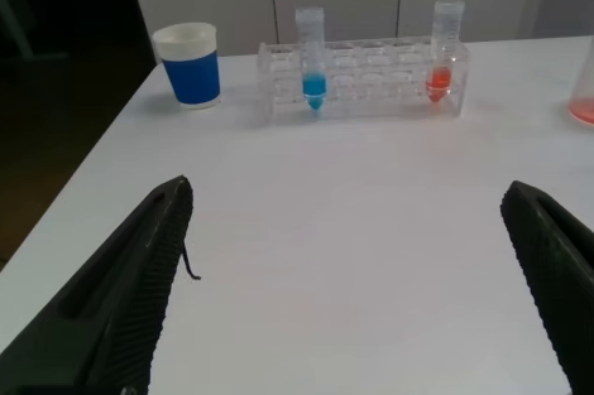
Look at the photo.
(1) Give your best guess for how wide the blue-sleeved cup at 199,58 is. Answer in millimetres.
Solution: 64 millimetres.
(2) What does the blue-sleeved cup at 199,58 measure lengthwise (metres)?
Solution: 0.11 metres.
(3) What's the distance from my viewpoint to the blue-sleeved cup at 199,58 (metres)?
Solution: 0.49 metres.
